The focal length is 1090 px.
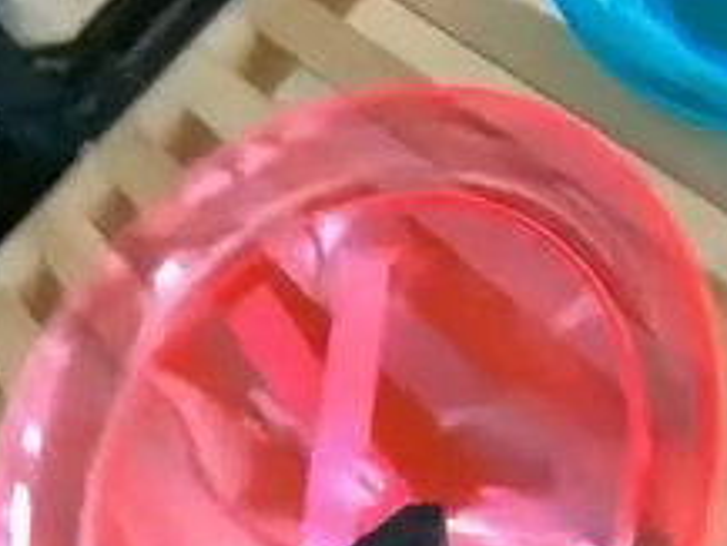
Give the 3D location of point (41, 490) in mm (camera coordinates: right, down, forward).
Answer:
(-66, 46, 236)

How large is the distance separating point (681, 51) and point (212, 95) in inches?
5.12

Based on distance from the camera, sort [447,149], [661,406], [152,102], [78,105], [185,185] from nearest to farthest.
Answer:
1. [661,406]
2. [447,149]
3. [185,185]
4. [152,102]
5. [78,105]

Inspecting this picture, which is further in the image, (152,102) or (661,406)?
(152,102)

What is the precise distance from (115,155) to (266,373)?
100mm

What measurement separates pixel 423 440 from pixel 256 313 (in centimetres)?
5.2

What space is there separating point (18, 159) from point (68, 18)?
12.8 cm

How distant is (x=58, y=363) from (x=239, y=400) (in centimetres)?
4.4

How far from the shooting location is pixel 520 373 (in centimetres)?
19.8

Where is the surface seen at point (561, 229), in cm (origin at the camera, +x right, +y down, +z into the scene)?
(3.7, -0.8, 20.2)

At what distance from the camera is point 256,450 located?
0.731 feet

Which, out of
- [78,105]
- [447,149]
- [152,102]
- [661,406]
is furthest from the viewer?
[78,105]

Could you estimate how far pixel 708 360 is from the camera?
169 mm

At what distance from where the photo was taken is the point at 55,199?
306 millimetres

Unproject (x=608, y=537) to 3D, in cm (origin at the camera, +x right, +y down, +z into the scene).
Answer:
(4.0, 4.3, 17.2)

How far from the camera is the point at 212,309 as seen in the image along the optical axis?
241 millimetres

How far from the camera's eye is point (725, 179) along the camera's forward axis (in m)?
0.203

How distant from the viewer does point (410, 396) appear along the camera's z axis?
0.210 meters

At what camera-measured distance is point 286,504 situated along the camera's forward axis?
0.214 metres

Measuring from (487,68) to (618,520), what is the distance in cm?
11.5

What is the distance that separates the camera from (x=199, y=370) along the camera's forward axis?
237 mm

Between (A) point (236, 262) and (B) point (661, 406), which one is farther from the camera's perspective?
(A) point (236, 262)
